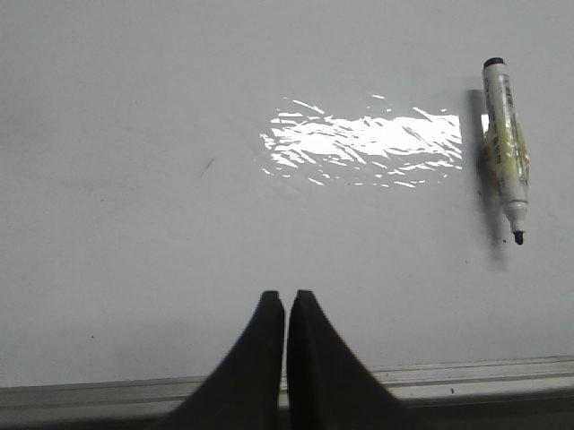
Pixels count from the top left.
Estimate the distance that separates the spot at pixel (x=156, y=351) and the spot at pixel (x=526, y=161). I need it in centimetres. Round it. 25 cm
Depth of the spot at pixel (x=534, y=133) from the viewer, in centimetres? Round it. 31 cm
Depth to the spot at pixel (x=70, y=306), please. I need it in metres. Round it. 0.25 m
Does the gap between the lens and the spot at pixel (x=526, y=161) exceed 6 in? Yes
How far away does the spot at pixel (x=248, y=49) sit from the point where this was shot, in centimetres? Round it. 32 cm
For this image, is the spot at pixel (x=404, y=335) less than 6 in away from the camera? No
